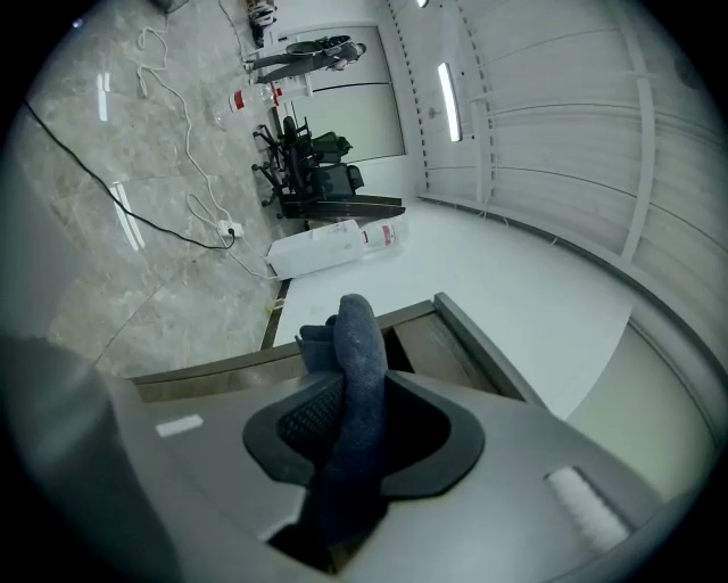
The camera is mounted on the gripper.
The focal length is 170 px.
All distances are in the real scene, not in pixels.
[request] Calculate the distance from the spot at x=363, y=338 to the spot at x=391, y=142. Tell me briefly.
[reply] That's roughly 4.15 metres.
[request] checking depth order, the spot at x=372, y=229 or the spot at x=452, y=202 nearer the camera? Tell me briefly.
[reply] That's the spot at x=372, y=229.
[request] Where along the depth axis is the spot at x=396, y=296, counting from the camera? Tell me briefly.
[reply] Around 1.02 metres.
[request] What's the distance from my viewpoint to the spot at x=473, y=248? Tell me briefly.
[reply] The camera is 1.32 metres from the spot at x=473, y=248.
